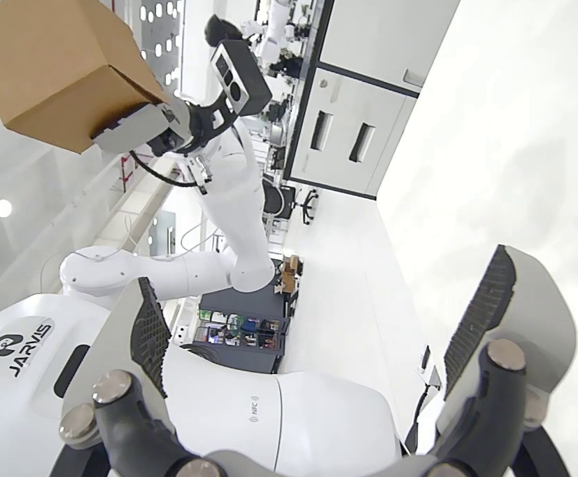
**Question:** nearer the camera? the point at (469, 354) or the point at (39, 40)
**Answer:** The point at (469, 354).

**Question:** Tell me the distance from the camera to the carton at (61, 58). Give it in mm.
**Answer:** 228 millimeters.

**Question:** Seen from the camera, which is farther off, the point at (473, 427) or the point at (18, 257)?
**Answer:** The point at (18, 257).

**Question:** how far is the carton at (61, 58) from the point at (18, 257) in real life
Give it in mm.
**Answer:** 6349 millimeters.

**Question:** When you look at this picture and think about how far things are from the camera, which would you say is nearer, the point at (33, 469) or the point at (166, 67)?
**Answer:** The point at (33, 469).

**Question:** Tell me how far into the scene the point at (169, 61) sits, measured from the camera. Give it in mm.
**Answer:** 7062 millimeters.

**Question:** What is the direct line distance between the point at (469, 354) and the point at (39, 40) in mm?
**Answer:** 298 millimeters.

